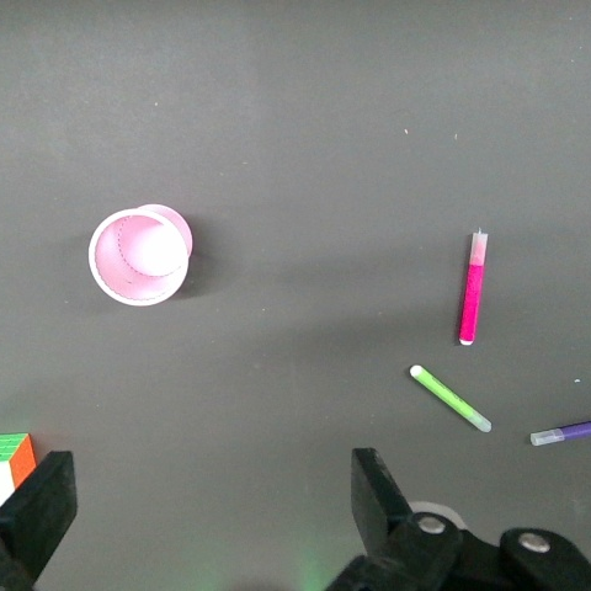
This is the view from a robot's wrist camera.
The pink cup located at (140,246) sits 0.396 m from the gripper's fingertips.
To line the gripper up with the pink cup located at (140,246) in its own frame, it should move 0.105 m left and 0.090 m up.
